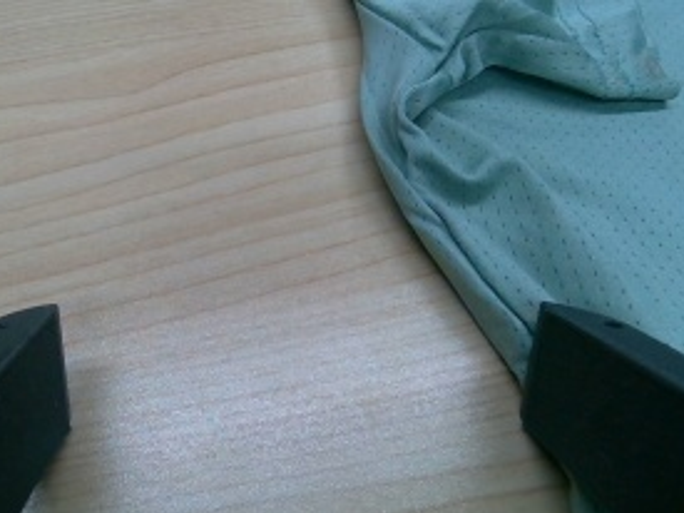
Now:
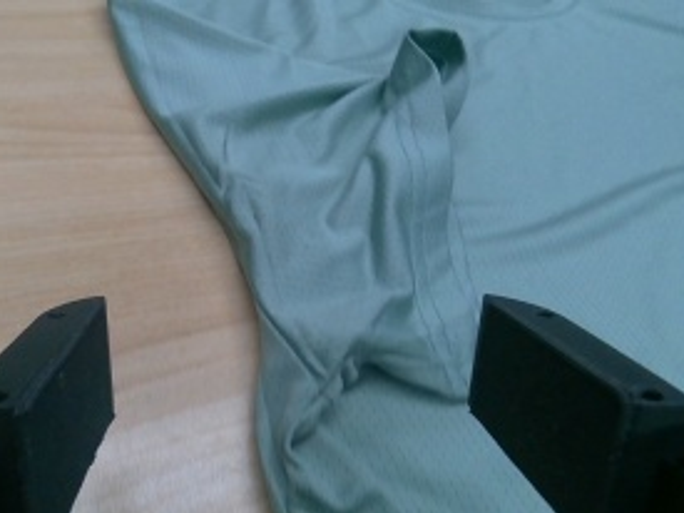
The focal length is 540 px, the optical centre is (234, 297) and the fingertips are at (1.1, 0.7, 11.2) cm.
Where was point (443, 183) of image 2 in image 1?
out of view
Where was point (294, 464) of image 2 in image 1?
[410, 131]
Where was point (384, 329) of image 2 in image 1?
[514, 1]
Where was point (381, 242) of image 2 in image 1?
out of view
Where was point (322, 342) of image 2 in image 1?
[437, 11]
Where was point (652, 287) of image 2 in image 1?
out of view
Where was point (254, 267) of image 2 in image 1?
out of view
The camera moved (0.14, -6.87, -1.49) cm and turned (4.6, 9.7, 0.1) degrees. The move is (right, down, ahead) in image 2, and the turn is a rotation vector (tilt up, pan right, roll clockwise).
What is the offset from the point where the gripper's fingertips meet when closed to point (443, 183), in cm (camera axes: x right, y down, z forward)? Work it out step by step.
In image 1: out of view, so can't triangulate
Estimated depth ≈ 19.7 cm
Right of the camera = (x - centre x) * depth / focal length = (443 - 234) * 19.7 / 540 = 7.6 cm
Down from the camera = (y - centre y) * depth / focal length = (183 - 297) * 19.7 / 540 = -4.2 cm
From the fingertips = (right, down, depth) - fingertips = (7.6, -4.2, 19.7) - (1.1, 0.7, 11.2) = (6.5, -4.9, 8.5) cm
Between the fingers? no
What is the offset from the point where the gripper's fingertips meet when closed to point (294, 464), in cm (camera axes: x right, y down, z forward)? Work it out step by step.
In image 1: (410, 131)
Lens distortion: small
With the camera's turn undone = (410, 131) rotated by (-4.6, -9.7, -0.1) degrees = (310, 183)
Parallax in y = 183 - 464 = -281 px
Pixels from centre = 183 - 297 = -114 px
Depth = (focal length * move down - pixels from centre * move ahead) / parallax = (540 * (-6.87) - (-114) * (-1.49)) / (-281) = (-3709.8 - 169.86) / (-281) = -3879.66 / (-281) = 13.8 cm
Right of the camera = (x - centre x) * depth / focal length = (294 - 234) * 13.8 / 540 = 1.5 cm
Down from the camera = (y - centre y) * depth / focal length = (464 - 297) * 13.8 / 540 = 4.3 cm
From the fingertips = (right, down, depth) - fingertips = (1.5, 4.3, 13.8) - (1.1, 0.7, 11.2) = (0.4, 3.6, 2.6) cm
Between the fingers? no
